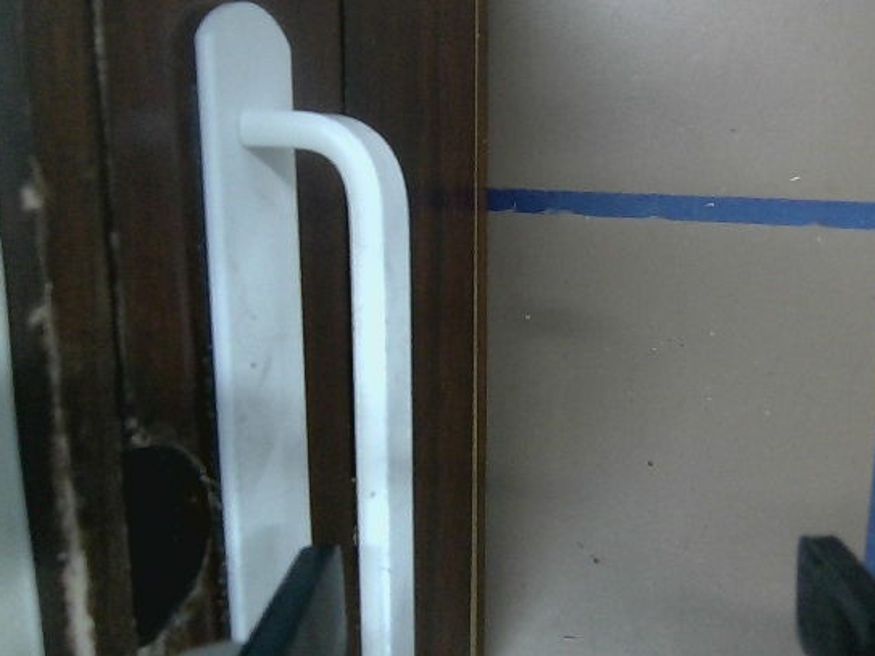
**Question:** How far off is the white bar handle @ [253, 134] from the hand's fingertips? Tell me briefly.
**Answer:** The separation between the fingertips and the white bar handle @ [253, 134] measures 4.3 inches.

